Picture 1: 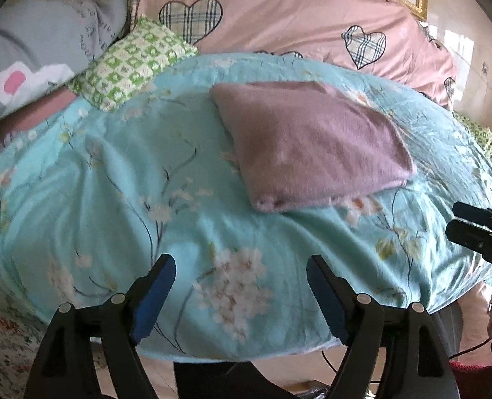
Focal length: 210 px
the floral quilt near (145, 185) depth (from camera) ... 232 millimeters
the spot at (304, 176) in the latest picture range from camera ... 196 millimeters
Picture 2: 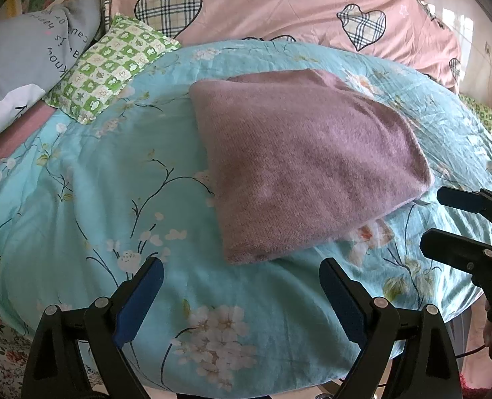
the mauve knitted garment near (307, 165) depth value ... 163 millimeters
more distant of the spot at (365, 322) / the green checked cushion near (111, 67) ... the green checked cushion near (111, 67)
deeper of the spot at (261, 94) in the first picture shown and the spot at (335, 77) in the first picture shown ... the spot at (335, 77) in the first picture shown
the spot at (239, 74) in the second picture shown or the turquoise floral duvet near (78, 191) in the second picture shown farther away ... the spot at (239, 74) in the second picture shown
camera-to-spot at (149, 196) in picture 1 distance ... 220 millimeters
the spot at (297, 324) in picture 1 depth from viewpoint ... 156 millimeters
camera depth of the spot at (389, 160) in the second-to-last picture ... 226 millimeters
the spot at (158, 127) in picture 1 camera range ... 332 millimeters
